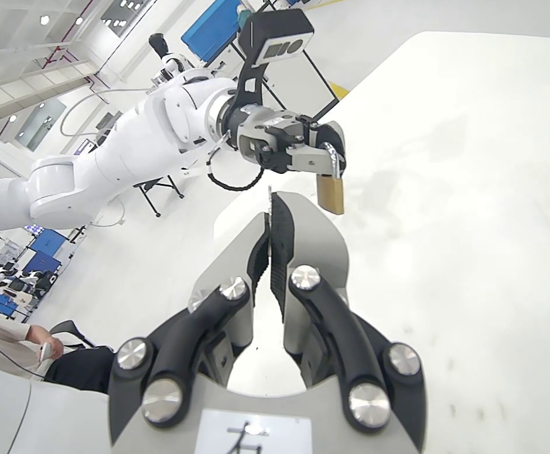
How much extra depth does point 408,341 have over point 453,389, in cm? Roughly is fine. Spell it out.
Four centimetres
When you look at this picture and think about how far things are from the camera, which would you say is nearer, point 468,445 or point 438,9?
Point 468,445
how much further is point 37,266 than point 319,160 from the cam
I need it in cm. Roughly is fine. Spell it out.
Three hundred sixty-six centimetres
Where along the depth axis is point 481,169, counting from the camera, in cm? Roughly is fine. Spell it out.
Twenty-nine centimetres
Measure the straight-line distance from point 37,266 to point 319,160. I need it in cm. Roughly is fine. Spell it out.
Five hundred twenty-one centimetres
